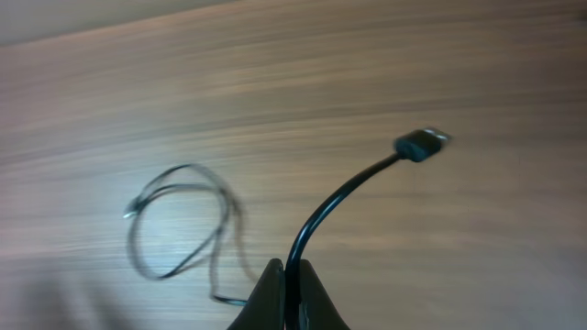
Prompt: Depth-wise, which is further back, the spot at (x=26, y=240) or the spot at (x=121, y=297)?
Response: The spot at (x=26, y=240) is the farther one.

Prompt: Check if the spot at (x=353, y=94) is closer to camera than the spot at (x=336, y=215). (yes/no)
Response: no

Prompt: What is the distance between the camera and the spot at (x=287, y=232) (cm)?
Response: 31 cm.

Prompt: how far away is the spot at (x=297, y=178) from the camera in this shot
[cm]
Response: Its depth is about 34 cm.

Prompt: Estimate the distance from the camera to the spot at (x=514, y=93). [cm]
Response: About 32 cm.

